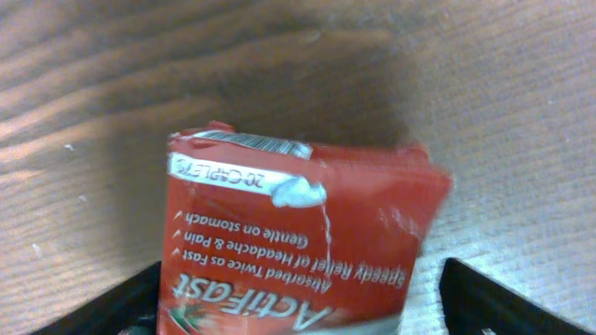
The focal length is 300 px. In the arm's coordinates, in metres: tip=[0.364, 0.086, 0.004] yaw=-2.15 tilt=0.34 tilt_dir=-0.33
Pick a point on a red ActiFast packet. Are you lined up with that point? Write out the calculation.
Red ActiFast packet: at (298, 233)
Going straight down, the gripper lands at: (297, 275)
Gap right in the image ≈ 0.002 m
Gap up in the image ≈ 0.022 m
Image right, in the arm's axes = (cos(yaw), sin(yaw)) = (cos(-2.15), sin(-2.15)) = (-0.547, -0.837)
Image up, in the arm's axes = (-sin(yaw), cos(yaw)) = (0.837, -0.547)
Move = gap right * image right + gap up * image up = 0.002 * (-0.547, -0.837) + 0.022 * (0.837, -0.547) = (0.017, -0.014) m
Goal = tip + move = (0.364, 0.086) + (0.017, -0.014) = (0.381, 0.072) m
Distance to move = sqrt(0.017^2 + (-0.014)^2) = 0.022 m
Lined up (within 0.02 m)? 0.022 >= 0.02, so no
